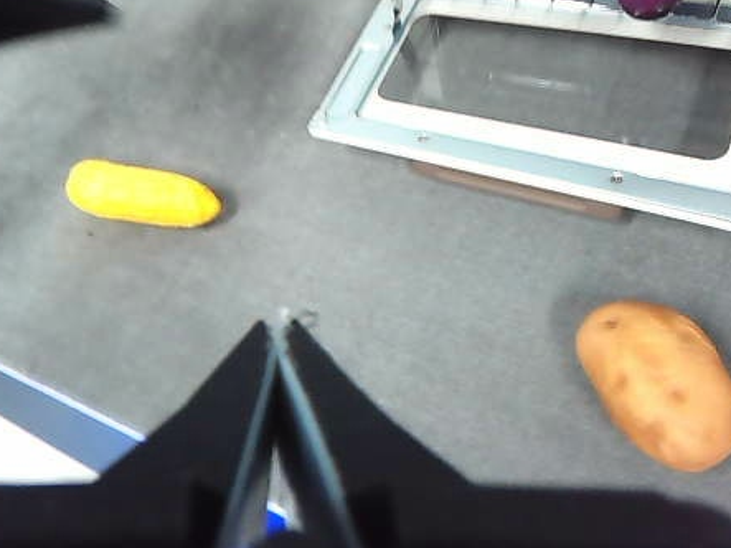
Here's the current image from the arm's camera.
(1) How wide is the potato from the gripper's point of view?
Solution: about 6.1 centimetres
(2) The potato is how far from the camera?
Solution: about 36.2 centimetres
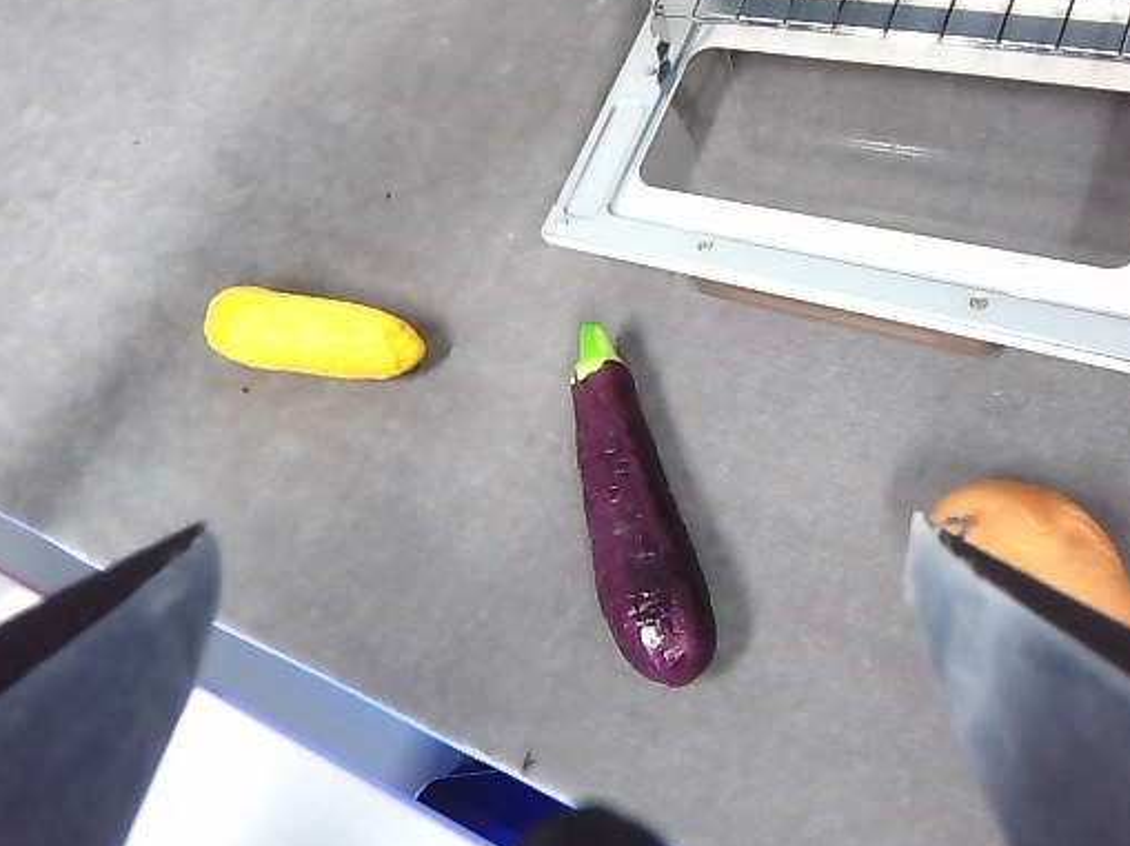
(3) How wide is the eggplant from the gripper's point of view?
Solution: about 3.8 centimetres
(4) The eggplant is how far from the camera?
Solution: about 42.7 centimetres
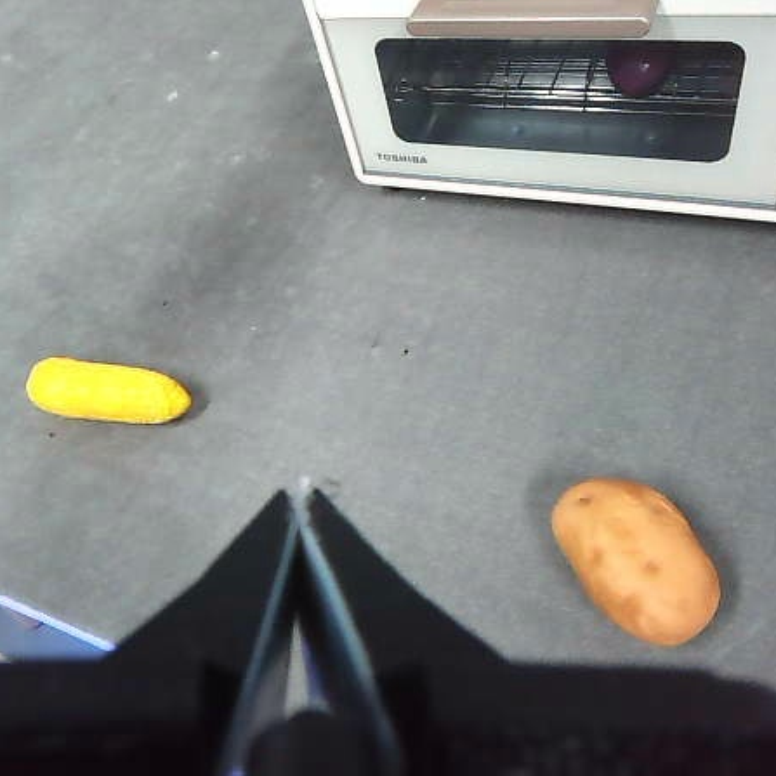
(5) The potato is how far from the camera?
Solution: about 38.2 centimetres
